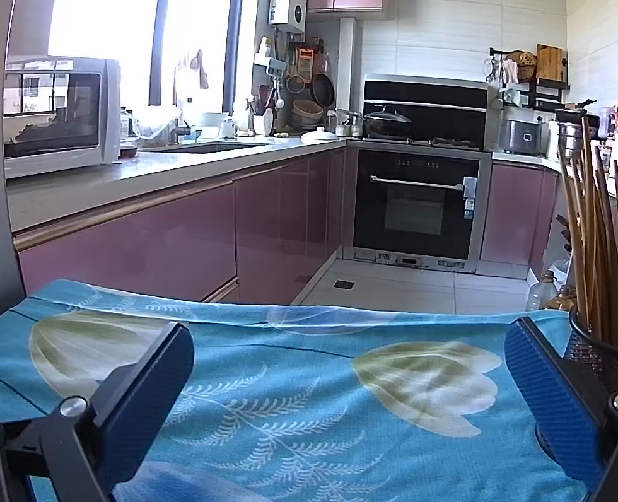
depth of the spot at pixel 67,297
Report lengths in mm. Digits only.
391
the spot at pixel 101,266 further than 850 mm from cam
no
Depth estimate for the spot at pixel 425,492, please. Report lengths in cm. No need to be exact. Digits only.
19
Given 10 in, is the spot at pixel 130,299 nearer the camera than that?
no
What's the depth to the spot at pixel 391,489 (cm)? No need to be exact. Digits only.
20
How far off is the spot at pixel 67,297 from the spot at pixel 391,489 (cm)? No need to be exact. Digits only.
39
